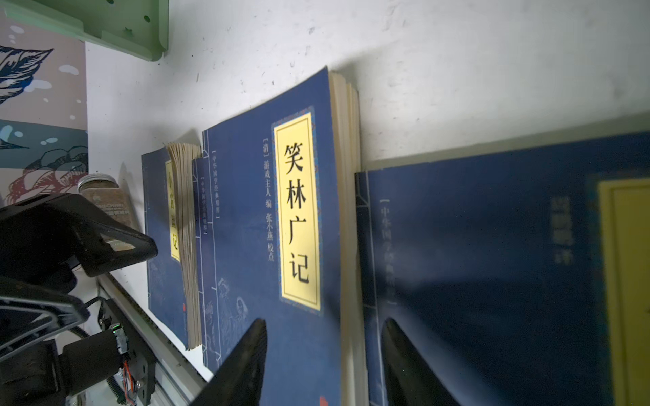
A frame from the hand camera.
In gripper coordinates, the offset from the fingertips to the cover at (267,196) is 3 centimetres to the left, 3 centimetres up and 6 centimetres forward.
The gap between the jaw tips and the book at (172,278) is about 21 centimetres.
